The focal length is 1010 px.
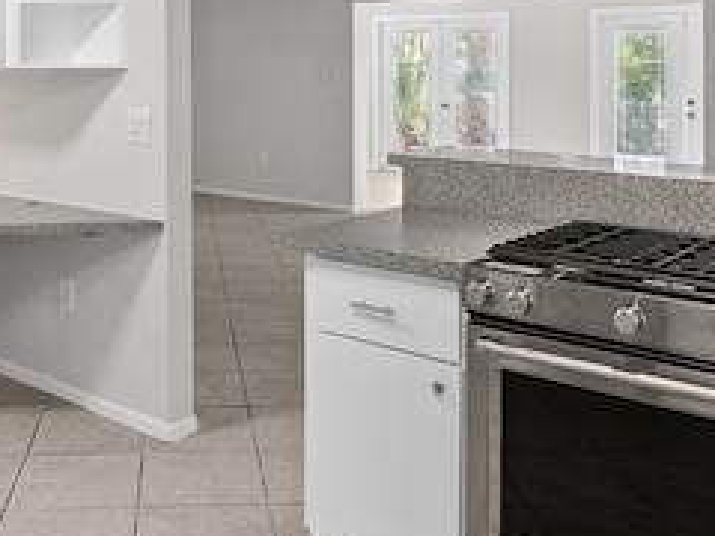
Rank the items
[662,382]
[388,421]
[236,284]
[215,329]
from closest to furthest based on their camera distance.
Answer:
[662,382] → [388,421] → [215,329] → [236,284]

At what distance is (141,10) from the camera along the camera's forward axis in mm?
3474

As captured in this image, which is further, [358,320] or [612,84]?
[612,84]

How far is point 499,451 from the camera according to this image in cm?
228

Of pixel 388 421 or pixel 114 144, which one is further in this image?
pixel 114 144

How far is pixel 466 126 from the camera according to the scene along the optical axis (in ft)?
31.0

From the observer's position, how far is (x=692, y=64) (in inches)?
325

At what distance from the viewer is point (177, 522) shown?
2999mm

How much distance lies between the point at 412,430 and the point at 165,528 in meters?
0.92

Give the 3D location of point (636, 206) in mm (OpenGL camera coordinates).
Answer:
(707, 168, -2724)

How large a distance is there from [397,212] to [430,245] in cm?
53

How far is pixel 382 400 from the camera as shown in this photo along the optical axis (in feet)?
8.24

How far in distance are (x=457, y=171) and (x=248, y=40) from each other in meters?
7.05

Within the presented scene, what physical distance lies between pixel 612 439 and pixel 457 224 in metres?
0.93

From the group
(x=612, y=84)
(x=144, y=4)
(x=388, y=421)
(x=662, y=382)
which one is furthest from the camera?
(x=612, y=84)

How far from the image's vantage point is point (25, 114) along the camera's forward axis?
13.1 ft

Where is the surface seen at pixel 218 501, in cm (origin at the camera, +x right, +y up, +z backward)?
(-44, -71, -316)

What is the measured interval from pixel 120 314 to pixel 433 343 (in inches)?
67.8

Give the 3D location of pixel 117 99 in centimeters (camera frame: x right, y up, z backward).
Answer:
(-89, 62, -362)

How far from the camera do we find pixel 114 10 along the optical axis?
3526mm

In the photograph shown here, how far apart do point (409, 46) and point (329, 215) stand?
6.32ft

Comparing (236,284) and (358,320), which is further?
(236,284)

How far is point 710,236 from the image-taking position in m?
2.60
